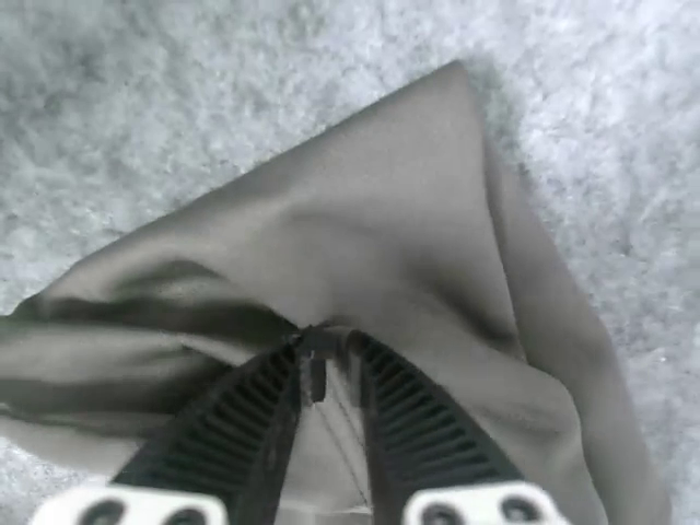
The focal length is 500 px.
depth to point <614, 73> (mm) ... 119
point <39, 216> distance from lens (mm) ... 151
camera range gap point <616, 373> over point <371, 85> (mm) ... 27
distance from camera to point <657, 463> (mm) ... 185
depth at point <277, 316> (mm) ... 142
point <39, 216> to point <628, 341> dist (mm) ... 185
point <628, 341> depth (from camera) (mm) ... 156
